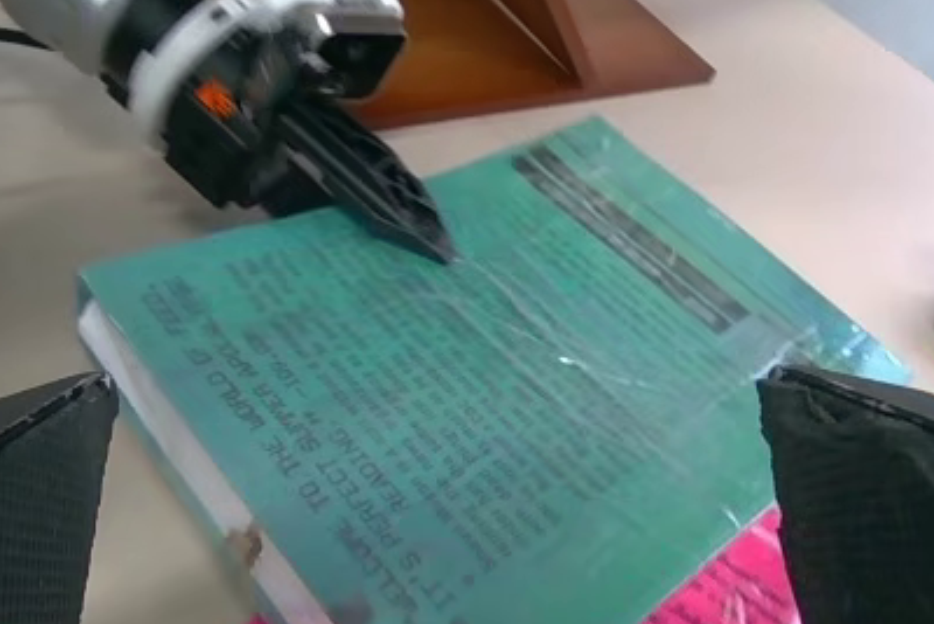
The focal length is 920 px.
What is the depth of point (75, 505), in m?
0.089
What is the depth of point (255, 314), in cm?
27.6
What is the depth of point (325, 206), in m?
0.320
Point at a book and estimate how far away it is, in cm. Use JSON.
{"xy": [463, 466], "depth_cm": 25.3}
